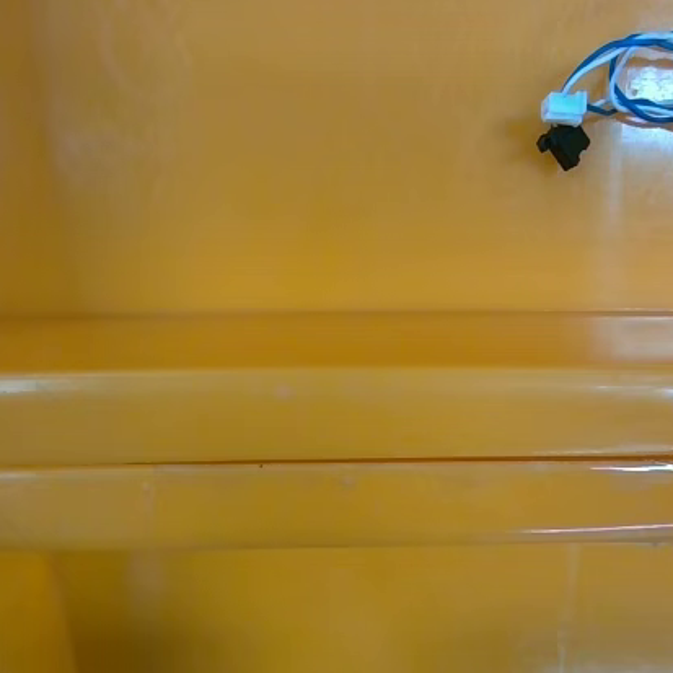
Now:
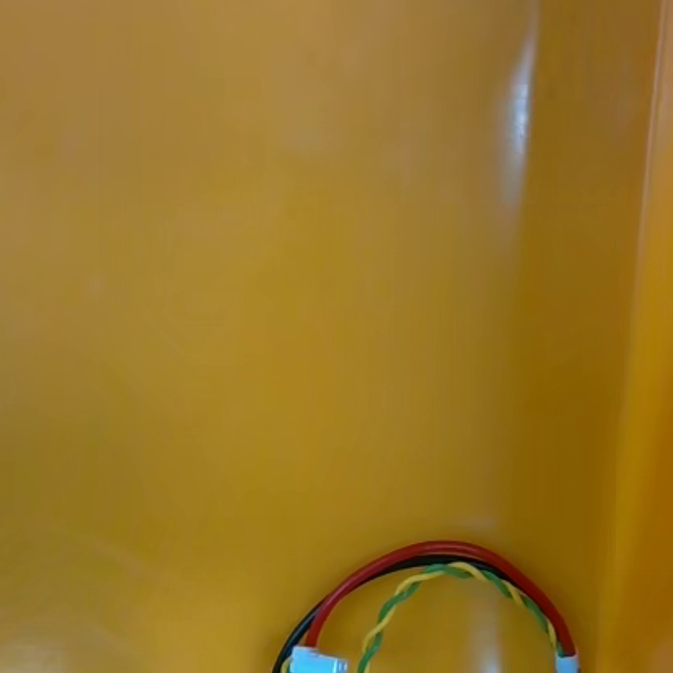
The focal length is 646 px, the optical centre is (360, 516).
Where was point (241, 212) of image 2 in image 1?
out of view
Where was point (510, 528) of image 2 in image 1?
out of view
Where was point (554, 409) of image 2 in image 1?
out of view
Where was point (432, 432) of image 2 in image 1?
out of view
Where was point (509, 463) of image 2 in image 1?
out of view
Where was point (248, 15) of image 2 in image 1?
out of view
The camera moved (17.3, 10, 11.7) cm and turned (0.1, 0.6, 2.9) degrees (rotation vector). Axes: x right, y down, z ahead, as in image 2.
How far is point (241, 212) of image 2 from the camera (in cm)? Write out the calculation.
Same point in image 1: out of view, so can't triangulate
Depth by eye ≈ 9.4 cm
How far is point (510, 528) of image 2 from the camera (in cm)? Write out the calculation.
Same point in image 1: out of view, so can't triangulate
Depth by eye ≈ 11.5 cm
